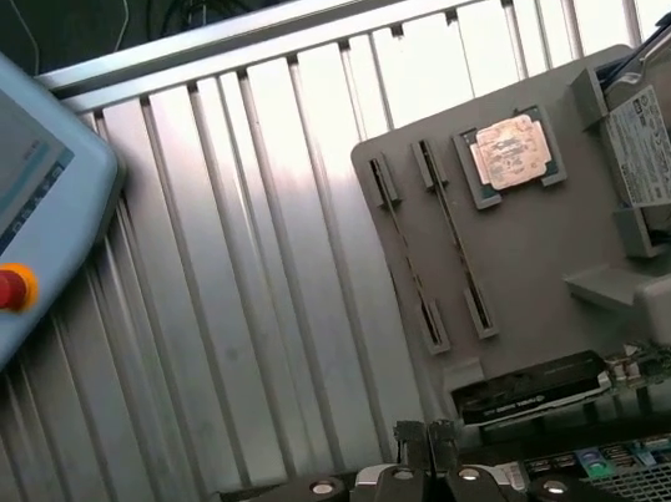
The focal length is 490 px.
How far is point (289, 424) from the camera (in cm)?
38.9
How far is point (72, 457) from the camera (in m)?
0.41
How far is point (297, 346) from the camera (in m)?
0.38
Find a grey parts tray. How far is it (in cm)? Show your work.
Location: (480, 258)
Edge pixels: (391, 271), (618, 198)
Size in the image = sqrt((618 - 391)**2 + (271 - 198)**2) = 238 px
Real size ~ 16.8 cm
Distance = focal length * real size / size in the image = 490 * 16.8 / 238 = 34.6 cm
